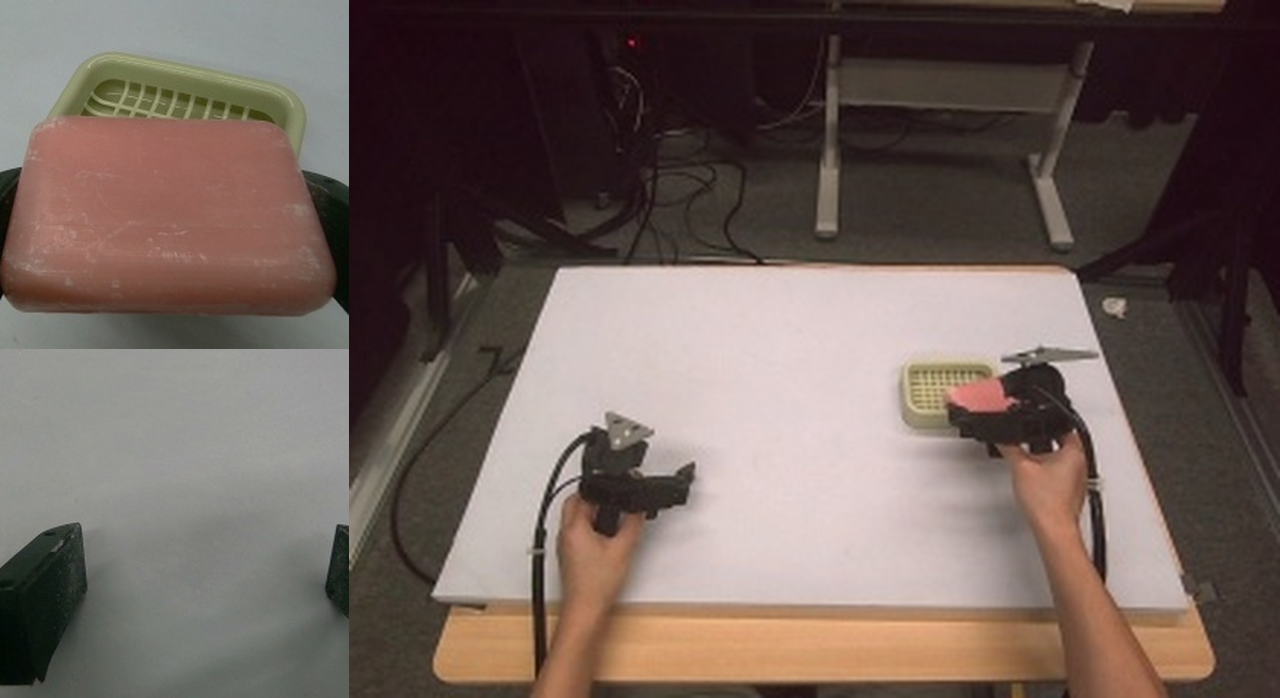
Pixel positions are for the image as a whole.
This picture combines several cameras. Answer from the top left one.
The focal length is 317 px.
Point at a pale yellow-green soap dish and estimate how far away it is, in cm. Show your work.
Location: (288, 109)
Opposite edges: (68, 82), (305, 120)
Span in the image = √((305 - 68)² + (120 - 82)²) = 240 px
Actual span ≈ 12.1 cm
Depth = focal length × actual span / span in the image = 317 × 12.1 / 240 = 16.0 cm
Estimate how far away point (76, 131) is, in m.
0.084
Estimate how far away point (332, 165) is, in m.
0.168
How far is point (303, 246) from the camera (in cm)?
6.7
